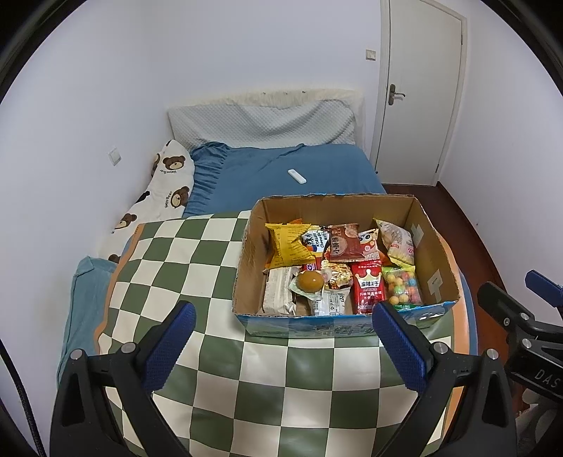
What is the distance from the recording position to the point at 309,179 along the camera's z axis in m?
1.284

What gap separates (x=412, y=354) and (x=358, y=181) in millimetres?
1313

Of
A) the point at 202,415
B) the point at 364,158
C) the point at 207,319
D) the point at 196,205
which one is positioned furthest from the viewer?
the point at 364,158

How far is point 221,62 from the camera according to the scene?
1.153m

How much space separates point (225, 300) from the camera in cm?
39.8

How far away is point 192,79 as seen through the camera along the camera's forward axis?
1.220 m

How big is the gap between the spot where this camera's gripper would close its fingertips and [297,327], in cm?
19.0

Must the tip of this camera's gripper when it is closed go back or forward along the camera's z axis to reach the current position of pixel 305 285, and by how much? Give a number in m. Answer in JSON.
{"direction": "forward", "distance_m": 0.227}

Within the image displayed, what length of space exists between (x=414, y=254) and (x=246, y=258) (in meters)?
0.343

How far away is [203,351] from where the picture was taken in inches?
13.26

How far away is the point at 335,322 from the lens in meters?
0.266

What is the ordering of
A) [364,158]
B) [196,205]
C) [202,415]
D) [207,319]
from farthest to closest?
1. [364,158]
2. [196,205]
3. [207,319]
4. [202,415]

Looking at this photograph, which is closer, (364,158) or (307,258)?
(307,258)

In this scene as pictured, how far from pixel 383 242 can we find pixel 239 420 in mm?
443

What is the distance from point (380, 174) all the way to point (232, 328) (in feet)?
6.769

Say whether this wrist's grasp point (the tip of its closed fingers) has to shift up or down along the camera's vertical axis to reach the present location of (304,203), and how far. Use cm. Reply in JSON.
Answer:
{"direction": "up", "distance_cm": 10.5}

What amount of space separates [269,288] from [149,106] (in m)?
1.596

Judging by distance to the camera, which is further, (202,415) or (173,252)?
(173,252)

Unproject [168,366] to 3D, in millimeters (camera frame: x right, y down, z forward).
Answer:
(-50, 56, 72)

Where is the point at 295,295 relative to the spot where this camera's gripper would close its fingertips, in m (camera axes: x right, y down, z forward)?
(0.021, 0.066, 0.239)

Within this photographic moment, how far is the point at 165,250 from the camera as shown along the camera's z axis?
496mm

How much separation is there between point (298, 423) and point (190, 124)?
1893 mm

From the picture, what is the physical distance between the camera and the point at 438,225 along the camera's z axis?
159.5 centimetres

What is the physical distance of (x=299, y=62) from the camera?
1194mm

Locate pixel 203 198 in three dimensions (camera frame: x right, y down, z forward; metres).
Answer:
(-0.481, -0.237, 1.224)

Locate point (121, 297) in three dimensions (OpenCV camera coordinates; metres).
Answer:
(-0.395, 0.146, 0.404)

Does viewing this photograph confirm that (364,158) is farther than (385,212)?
Yes
